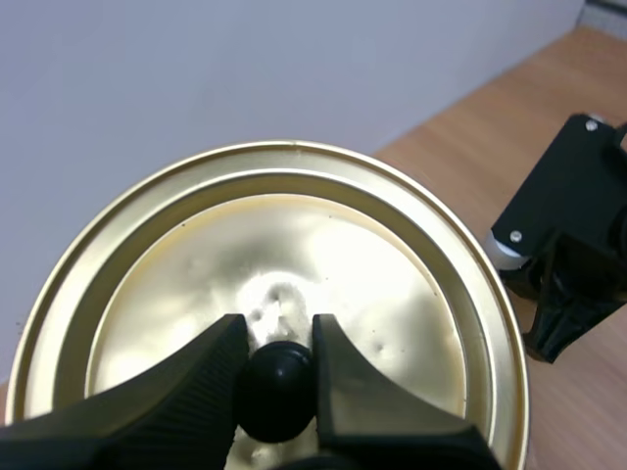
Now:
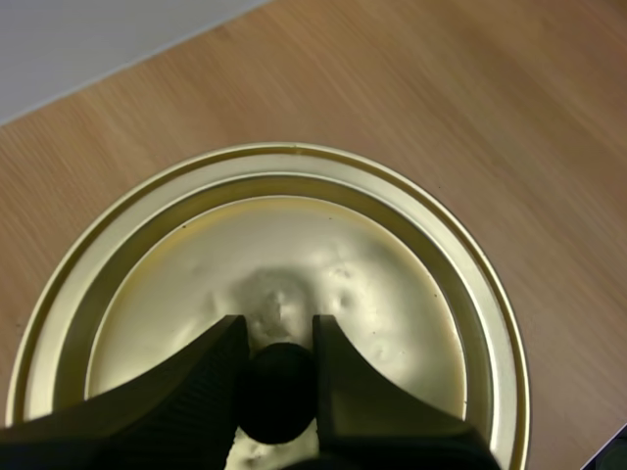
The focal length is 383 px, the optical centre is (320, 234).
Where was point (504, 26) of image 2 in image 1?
[513, 167]
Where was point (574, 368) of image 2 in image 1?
out of view
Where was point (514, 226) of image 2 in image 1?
hidden
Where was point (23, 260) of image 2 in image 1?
hidden
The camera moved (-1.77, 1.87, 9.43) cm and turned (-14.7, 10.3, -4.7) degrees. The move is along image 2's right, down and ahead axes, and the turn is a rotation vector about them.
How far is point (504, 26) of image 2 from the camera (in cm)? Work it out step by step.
Same point in image 1: (513, 167)
Lens distortion: small
Without the rotation = (513, 167) rotated by (14.7, -10.3, 4.7) degrees = (452, 82)
Parallax in y = 82 - 26 = 56 px
Pixels from centre = 82 - 234 = -152 px
Depth = (focal length * move down - pixels from centre * move ahead) / parallax = (383 * 1.87 - (-152) * 9.43) / 56 = (716.21 - (-1433.36)) / 56 = 2149.57 / 56 = 38.4 cm
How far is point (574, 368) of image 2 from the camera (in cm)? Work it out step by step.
Same point in image 1: out of view, so can't triangulate
Estimated depth ≈ 27.2 cm
